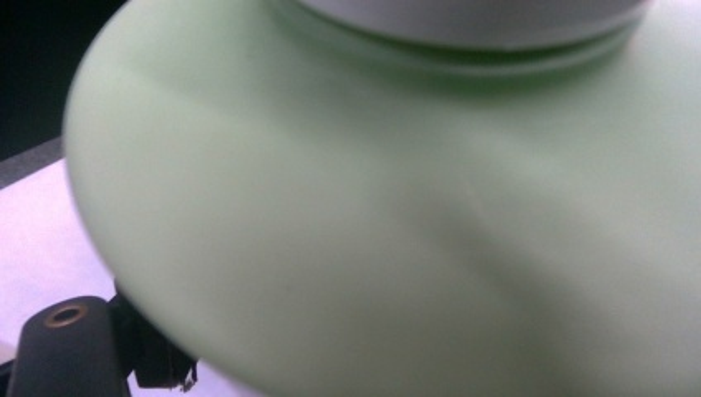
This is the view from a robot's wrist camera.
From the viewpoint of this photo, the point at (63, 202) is 0.357 meters away.
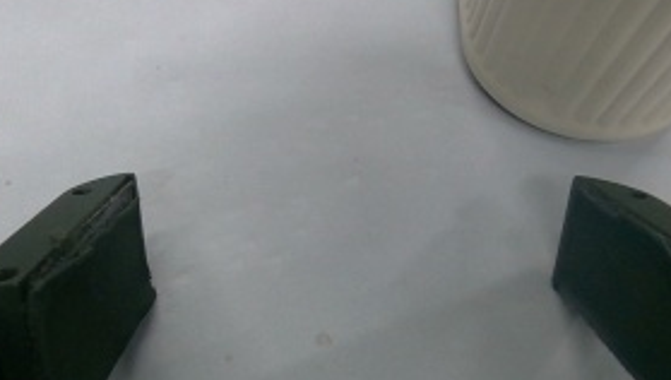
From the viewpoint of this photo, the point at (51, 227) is 0.072 meters away.
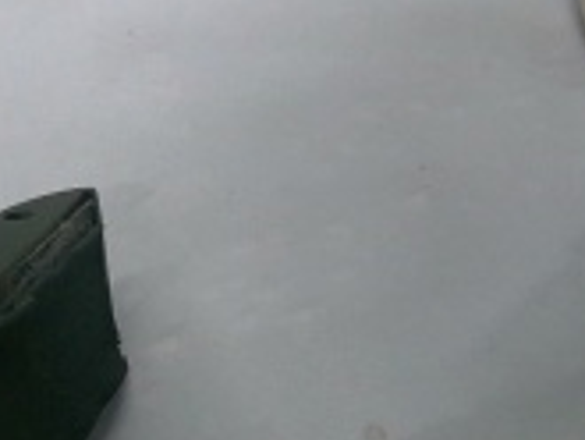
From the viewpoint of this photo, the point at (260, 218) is 0.116 meters away.
